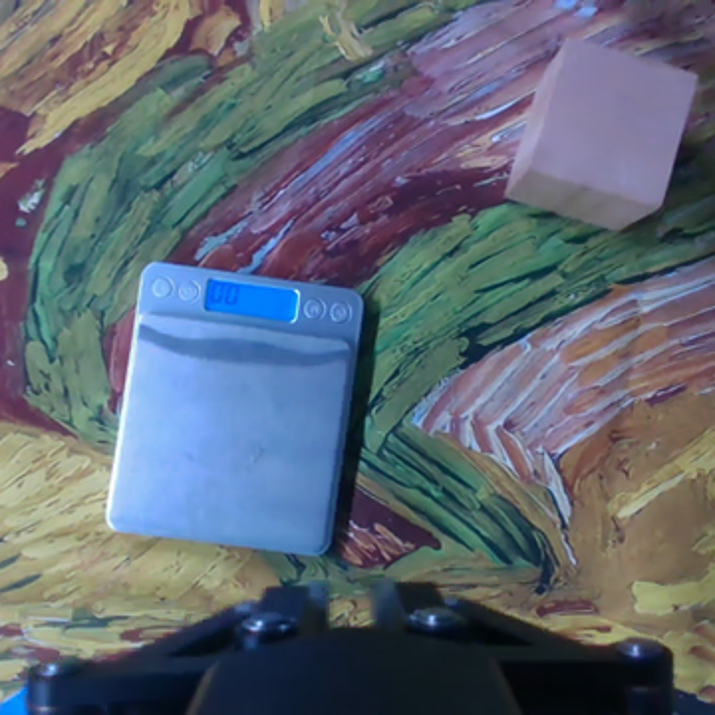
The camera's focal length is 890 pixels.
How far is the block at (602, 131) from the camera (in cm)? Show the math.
Actual span ≈ 7.7 cm
Edge pixels: (577, 219), (626, 53)
Apparent span = sqrt((626 - 577)^2 + (219 - 53)^2) = 173 px
Distance = focal length * actual span / apparent span = 890 * 7.7 / 173 = 39.6 cm
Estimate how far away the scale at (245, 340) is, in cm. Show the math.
Actual span ≈ 12.4 cm
Edge pixels: (216, 543), (254, 277)
Apparent span = sqrt((254 - 216)^2 + (543 - 277)^2) = 269 px
Distance = focal length * actual span / apparent span = 890 * 12.4 / 269 = 41.0 cm
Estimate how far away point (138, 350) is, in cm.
41.6
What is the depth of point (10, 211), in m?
0.429
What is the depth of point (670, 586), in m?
0.428
